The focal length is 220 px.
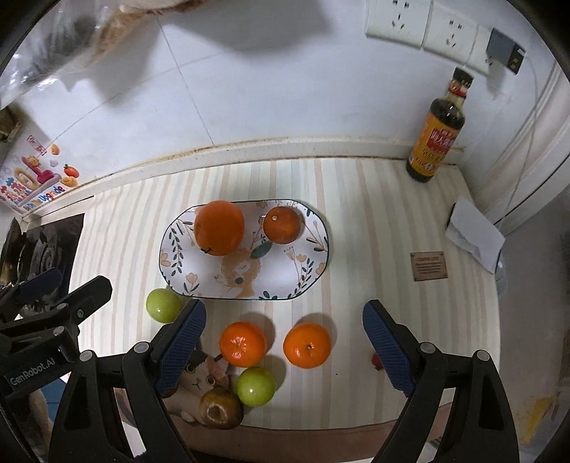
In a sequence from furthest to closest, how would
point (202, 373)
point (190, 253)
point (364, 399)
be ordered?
point (190, 253), point (202, 373), point (364, 399)

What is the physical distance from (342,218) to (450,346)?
0.975ft

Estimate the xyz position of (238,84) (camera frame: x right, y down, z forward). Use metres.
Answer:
(-0.068, -0.240, 0.269)

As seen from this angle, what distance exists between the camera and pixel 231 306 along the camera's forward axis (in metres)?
0.324

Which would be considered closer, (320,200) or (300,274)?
(300,274)

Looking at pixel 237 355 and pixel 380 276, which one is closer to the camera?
pixel 237 355

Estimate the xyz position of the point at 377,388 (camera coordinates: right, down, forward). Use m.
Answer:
(0.140, 0.219, 0.254)

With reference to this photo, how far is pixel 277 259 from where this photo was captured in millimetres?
337

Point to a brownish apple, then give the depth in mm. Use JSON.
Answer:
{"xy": [221, 406], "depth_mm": 220}

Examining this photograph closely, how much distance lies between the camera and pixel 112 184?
44.0 centimetres

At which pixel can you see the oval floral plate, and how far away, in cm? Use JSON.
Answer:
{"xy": [314, 249], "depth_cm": 33.0}

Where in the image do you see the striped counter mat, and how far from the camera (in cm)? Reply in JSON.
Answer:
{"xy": [374, 213], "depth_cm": 35.7}

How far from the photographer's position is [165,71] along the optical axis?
220 mm

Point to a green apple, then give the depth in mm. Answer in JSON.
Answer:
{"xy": [255, 386], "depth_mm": 236}

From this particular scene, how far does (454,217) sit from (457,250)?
6.0cm

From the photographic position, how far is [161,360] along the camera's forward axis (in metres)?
0.064

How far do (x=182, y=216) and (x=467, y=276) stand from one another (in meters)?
0.533

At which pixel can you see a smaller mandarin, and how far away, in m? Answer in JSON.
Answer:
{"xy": [281, 225], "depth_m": 0.301}

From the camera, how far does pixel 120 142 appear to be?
33.7cm

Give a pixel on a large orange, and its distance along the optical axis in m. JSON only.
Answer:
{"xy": [219, 228], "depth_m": 0.289}

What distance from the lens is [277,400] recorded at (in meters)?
0.264

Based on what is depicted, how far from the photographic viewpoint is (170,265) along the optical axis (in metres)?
0.339

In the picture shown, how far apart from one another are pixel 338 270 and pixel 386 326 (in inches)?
9.75
